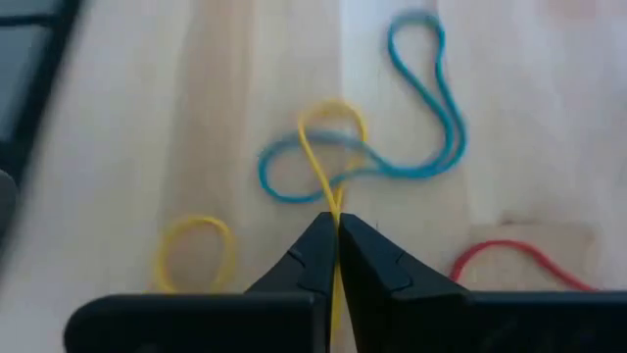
As seen in the photo, which lies farther from the camera: the point at x=365, y=178 or the point at x=136, y=74?
Farther: the point at x=136, y=74
I'd like the distance from the camera to the point at x=324, y=199.
Close to 12.4 centimetres.
How much more depth does the point at x=48, y=126 have than the point at x=405, y=225?
That's about 3.1 centimetres.
Distance of the point at x=550, y=57 relative to the point at x=48, y=126?
Best guess: 22.9 centimetres.
i need the depth for the point at x=461, y=153
It's 12.5 centimetres away.
At what distance from the camera does the point at x=550, y=57 appear?
It's about 13.6 centimetres away.
